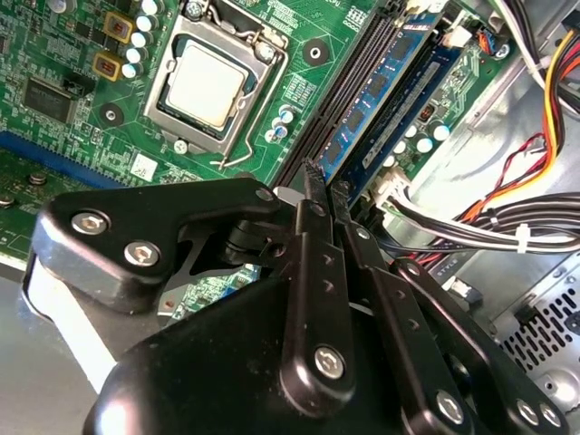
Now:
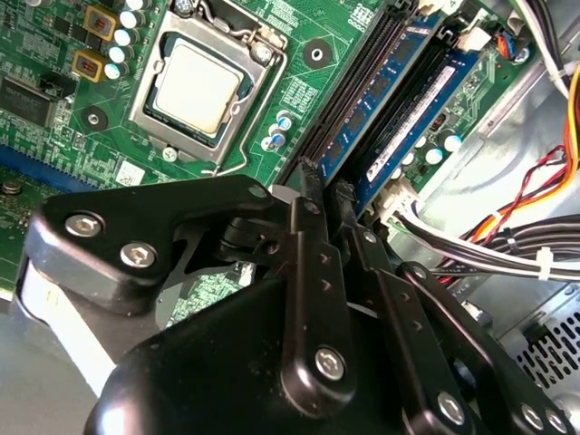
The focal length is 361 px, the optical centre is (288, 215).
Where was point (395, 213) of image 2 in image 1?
[389, 198]
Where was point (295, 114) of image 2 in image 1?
[296, 108]
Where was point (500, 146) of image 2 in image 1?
[487, 136]
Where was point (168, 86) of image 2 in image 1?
[179, 84]
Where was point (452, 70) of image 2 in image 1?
[438, 65]
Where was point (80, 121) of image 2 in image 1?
[98, 117]
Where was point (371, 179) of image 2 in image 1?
[366, 167]
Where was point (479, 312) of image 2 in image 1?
[468, 288]
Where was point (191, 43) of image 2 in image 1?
[201, 44]
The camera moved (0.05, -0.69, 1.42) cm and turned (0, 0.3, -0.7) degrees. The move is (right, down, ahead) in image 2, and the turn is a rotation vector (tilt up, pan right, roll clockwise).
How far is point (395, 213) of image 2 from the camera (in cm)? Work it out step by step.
In image 1: (389, 198)
Lens distortion: small
With the camera's turn undone = (389, 198) rotated by (0, -0.3, 0.7) degrees = (387, 199)
Disparity in y = 199 - 213 = -14 px
Pixels from centre = 199 - 215 = -16 px
Depth = (focal length * move down - pixels from centre * move ahead) / disparity = (361 * (-0.69) - (-16) * 1.42) / (-14) = (-249.09 - (-22.72)) / (-14) = -226.37 / (-14) = 16.2 cm
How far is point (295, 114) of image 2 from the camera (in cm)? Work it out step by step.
In image 1: (296, 108)
Lens distortion: small
With the camera's turn undone = (296, 108) rotated by (0, -0.3, 0.7) degrees = (295, 108)
Disparity in y = 108 - 114 = -6 px, too small to triangulate
Depth by eye: about 16.3 cm
